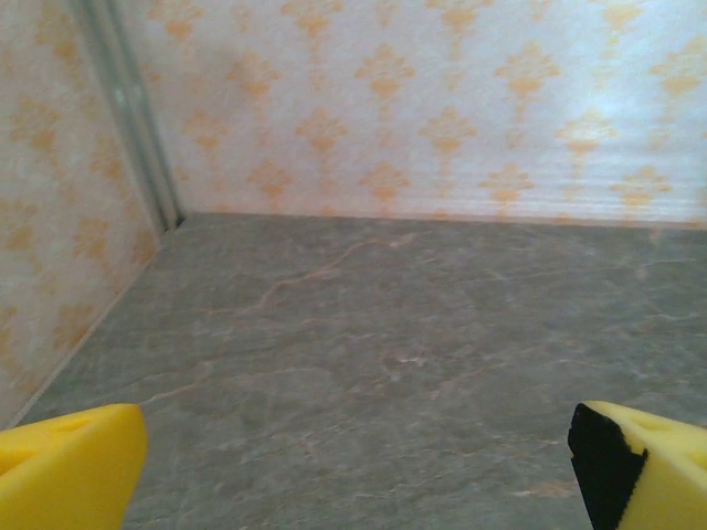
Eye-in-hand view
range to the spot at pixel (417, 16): 41.6cm
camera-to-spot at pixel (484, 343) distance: 36.2cm
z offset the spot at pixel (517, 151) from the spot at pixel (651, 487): 41.0cm
